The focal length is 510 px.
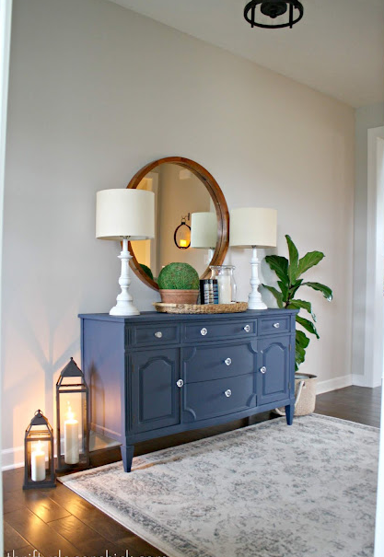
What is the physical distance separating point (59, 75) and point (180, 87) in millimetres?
970

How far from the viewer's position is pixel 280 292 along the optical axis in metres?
4.32

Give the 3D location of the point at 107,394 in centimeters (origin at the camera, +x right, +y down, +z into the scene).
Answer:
(-47, 65, 283)

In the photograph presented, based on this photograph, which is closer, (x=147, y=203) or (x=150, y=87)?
(x=147, y=203)

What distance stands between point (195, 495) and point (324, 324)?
2.92m

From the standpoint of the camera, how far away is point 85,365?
3031 millimetres

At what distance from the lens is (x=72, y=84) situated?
306 centimetres

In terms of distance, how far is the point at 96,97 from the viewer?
3.16 meters

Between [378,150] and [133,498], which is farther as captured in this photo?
[378,150]

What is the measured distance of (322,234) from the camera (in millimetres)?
4926

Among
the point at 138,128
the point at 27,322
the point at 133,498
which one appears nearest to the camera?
the point at 133,498

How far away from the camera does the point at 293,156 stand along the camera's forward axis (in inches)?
181

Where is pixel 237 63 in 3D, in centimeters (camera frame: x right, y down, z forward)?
(36, -171, 405)

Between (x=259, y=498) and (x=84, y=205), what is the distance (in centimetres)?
191

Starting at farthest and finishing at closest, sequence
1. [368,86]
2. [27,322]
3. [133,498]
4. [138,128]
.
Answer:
[368,86] → [138,128] → [27,322] → [133,498]

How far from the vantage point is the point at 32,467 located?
2.49 m

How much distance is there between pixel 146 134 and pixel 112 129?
0.27m

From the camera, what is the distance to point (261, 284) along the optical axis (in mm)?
4232

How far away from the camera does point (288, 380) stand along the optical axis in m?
3.68

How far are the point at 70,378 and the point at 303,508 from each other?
4.93 ft

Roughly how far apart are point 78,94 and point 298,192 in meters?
2.30

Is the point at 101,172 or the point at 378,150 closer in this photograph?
the point at 101,172

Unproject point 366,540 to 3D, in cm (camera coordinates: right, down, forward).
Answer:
(68, 103, 197)
